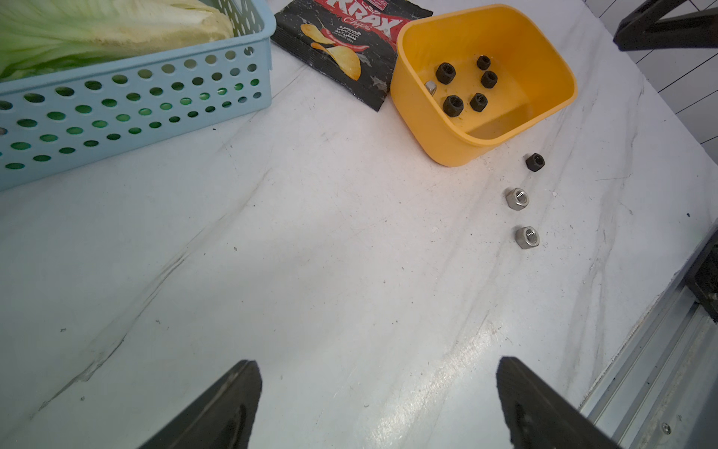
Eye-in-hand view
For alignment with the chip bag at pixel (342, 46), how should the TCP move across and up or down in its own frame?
3.1 cm left, 13.1 cm up
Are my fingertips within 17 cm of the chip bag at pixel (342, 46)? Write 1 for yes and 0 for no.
0
